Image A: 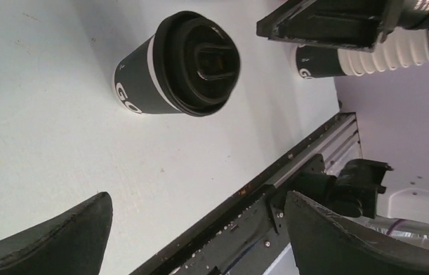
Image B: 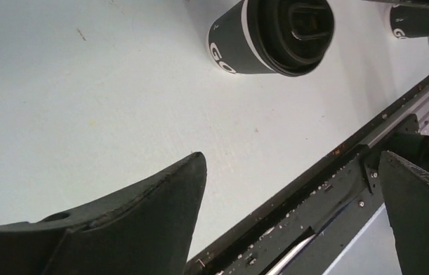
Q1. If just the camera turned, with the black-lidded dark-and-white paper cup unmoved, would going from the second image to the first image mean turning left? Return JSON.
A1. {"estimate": "no"}

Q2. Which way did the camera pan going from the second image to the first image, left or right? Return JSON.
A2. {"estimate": "right"}

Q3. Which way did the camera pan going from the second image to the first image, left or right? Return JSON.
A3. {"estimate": "right"}

